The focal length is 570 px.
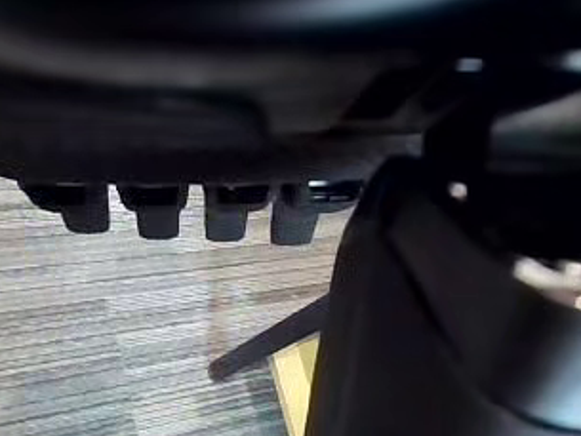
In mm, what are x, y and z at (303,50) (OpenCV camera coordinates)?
(1, -13, 47)

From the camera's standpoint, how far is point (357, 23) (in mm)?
46

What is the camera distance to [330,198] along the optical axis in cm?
9.8

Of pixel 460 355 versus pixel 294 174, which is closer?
pixel 460 355

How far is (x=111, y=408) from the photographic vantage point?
519 millimetres

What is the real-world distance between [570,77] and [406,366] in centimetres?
2.7

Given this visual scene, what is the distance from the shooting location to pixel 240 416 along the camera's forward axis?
580mm

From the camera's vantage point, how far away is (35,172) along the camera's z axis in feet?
0.229

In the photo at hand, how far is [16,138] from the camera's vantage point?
58 mm

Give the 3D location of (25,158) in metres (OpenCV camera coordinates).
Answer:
(-0.031, -0.007, 0.064)

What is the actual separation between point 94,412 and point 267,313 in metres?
0.222

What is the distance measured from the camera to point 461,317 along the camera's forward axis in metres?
0.045

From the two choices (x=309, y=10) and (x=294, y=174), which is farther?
(x=294, y=174)

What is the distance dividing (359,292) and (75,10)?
0.036 metres

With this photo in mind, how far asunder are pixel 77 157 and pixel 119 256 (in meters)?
0.539

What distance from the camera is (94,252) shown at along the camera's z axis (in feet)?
1.854

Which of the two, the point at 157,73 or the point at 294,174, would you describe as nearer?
the point at 157,73

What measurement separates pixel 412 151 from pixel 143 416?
1.759 feet

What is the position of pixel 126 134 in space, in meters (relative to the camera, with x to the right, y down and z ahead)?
(-0.017, -0.009, 0.058)

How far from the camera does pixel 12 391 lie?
48.1 cm
